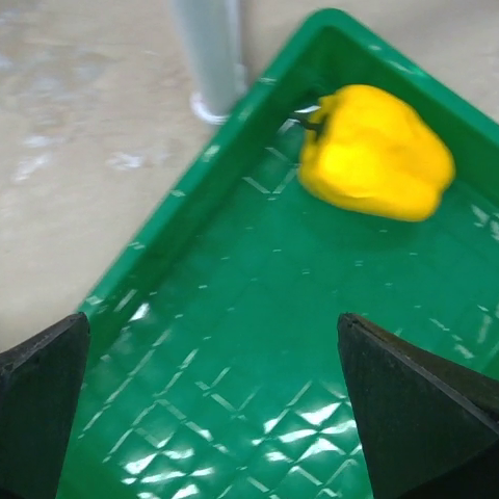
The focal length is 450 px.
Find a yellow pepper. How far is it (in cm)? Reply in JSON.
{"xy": [376, 152], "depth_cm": 25.3}
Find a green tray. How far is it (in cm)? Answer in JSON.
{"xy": [488, 281], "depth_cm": 31.0}
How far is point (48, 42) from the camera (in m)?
0.344
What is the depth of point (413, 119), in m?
0.258
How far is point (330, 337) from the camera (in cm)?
31.6
